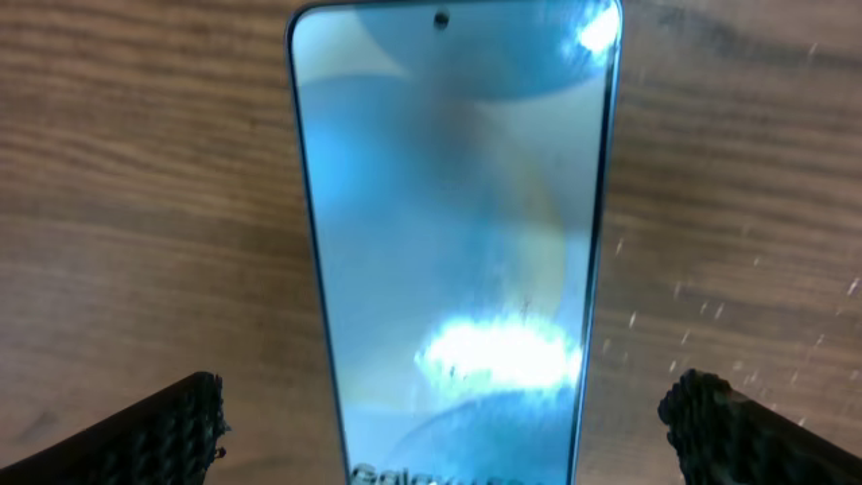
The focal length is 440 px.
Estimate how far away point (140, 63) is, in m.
0.119
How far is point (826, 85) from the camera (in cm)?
9.7
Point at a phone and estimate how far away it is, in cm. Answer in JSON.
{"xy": [455, 93], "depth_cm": 10.2}
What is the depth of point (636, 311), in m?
0.123
